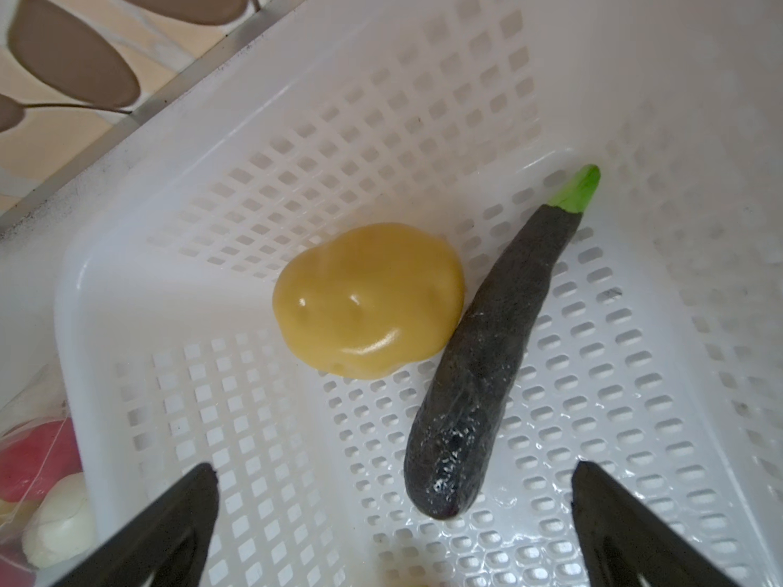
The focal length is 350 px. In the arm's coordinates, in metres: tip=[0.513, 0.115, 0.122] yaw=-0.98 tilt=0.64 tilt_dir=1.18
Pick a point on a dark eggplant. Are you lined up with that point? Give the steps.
Dark eggplant: at (486, 357)
Going straight down, the gripper lands at: (446, 414)
Offset right in the picture ~ 0.016 m
Offset up in the picture ~ 0.024 m
Picture right, in the arm's axes = (cos(yaw), sin(yaw)) = (cos(-0.98), sin(-0.98)) = (0.557, -0.830)
Picture up, in the arm's axes = (-sin(yaw), cos(yaw)) = (0.830, 0.557)
Move = offset right * picture right + offset up * picture up = 0.016 * (0.557, -0.830) + 0.024 * (0.830, 0.557) = (0.029, 0.000) m
Goal = tip + move = (0.513, 0.115) + (0.029, 0.000) = (0.542, 0.115) m
Distance to move = sqrt(0.029**2 + 0.000**2) = 0.029 m
Lined up (within 0.02 m)? 0.029 >= 0.02, so no
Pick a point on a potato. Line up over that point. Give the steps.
Potato: at (367, 300)
Going straight down, the gripper lands at: (446, 414)
Offset right in the picture ~ -0.030 m
Offset up in the picture ~ 0.047 m
Picture right, in the arm's axes = (cos(yaw), sin(yaw)) = (cos(-0.98), sin(-0.98)) = (0.557, -0.830)
Picture up, in the arm's axes = (-sin(yaw), cos(yaw)) = (0.830, 0.557)
Move = offset right * picture right + offset up * picture up = -0.030 * (0.557, -0.830) + 0.047 * (0.830, 0.557) = (0.022, 0.051) m
Goal = tip + move = (0.513, 0.115) + (0.022, 0.051) = (0.535, 0.166) m
Distance to move = sqrt(0.022**2 + 0.051**2) = 0.056 m
Lined up before moving (within 0.02 m)? 0.056 >= 0.02, so no
